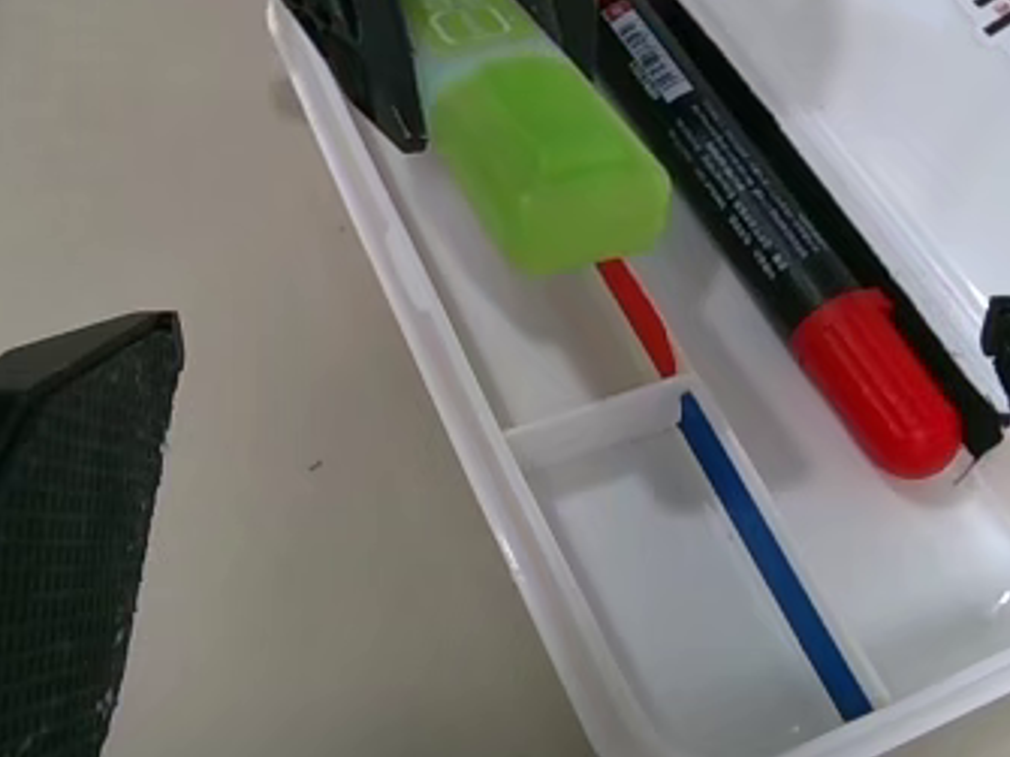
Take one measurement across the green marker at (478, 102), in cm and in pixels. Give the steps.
Physical size ≈ 2.6 cm
Opposite edges: (432, 140), (552, 44)
Apparent size = √((552 − 432)² + (140 − 44)²) = 154 px
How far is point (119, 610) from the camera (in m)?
0.086
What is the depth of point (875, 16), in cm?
24.2
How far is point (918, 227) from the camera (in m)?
0.235
